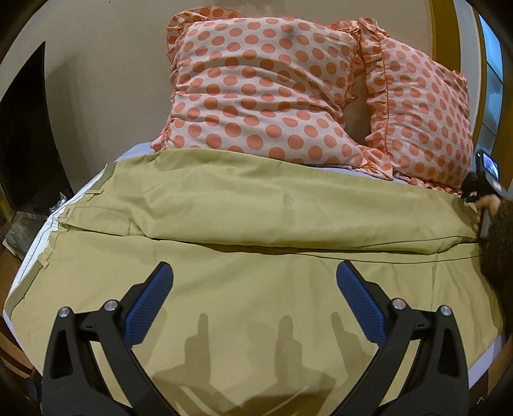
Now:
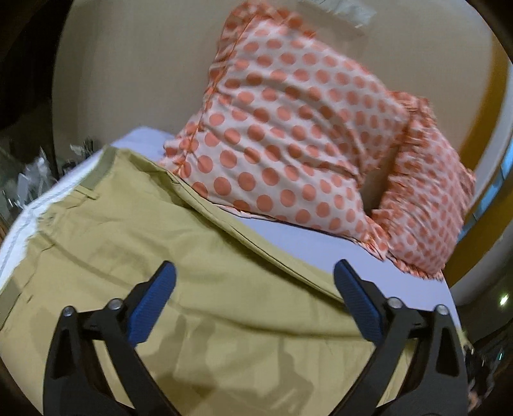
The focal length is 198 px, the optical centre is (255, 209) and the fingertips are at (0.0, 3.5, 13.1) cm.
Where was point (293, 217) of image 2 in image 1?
[267, 156]
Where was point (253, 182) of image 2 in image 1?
[219, 139]
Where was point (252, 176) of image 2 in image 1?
[216, 135]
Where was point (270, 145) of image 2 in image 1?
[226, 107]
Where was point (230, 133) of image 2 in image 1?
[191, 112]
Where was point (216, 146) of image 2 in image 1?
[183, 125]
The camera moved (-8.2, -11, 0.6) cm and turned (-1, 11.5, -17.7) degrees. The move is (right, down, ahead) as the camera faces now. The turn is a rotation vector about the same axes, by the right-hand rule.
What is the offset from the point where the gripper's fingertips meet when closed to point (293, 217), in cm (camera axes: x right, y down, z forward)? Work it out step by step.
Same point in image 1: (267, 156)
Lens distortion: small
Without the rotation = (267, 156) rotated by (1, -11.5, 17.7) degrees = (244, 152)
Disparity in y = 152 - 217 = -65 px
Pixels from centre = 152 - 209 = -57 px
Depth = (focal length × move down - pixels from centre × move ahead) / disparity = (198 × (-11) - (-57) × 0.6) / (-65) = (-2178 - (-34.2)) / (-65) = -2143.8 / (-65) = 33.0 cm
Right of the camera = (x - centre x) × depth / focal length = (293 - 255) × 33.0 / 198 = 6.3 cm
Down from the camera = (y - centre y) × depth / focal length = (217 - 209) × 33.0 / 198 = 1.3 cm
From the fingertips = (right, down, depth) - fingertips = (6.3, 1.3, 33.0) - (0.0, 3.5, 13.1) = (6.3, -2.2, 19.9) cm
Between the fingers? no
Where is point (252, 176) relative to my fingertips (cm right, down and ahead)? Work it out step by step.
Same point in image 1: (216, 135)
Lens distortion: too large to triangulate
Depth ≈ 30.3 cm
Right of the camera ≈ -0.6 cm
Down from the camera ≈ -5.2 cm
From the fingertips = (right, down, depth) - fingertips = (-0.6, -5.2, 30.3) - (0.0, 3.5, 13.1) = (-0.6, -8.7, 17.2) cm
Between the fingers? no
